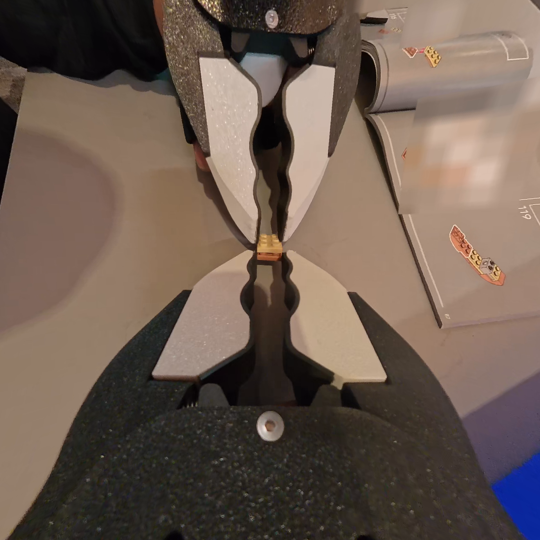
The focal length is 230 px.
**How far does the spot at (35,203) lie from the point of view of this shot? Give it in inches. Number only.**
6.9

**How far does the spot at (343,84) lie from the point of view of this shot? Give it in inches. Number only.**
4.6

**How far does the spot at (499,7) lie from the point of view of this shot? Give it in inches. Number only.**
10.4

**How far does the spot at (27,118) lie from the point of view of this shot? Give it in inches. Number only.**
8.0

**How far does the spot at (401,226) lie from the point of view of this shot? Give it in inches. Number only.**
6.9

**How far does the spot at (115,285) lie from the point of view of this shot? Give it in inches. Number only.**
6.2

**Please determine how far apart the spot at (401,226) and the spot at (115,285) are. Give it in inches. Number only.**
8.4

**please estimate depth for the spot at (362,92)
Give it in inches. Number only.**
8.6

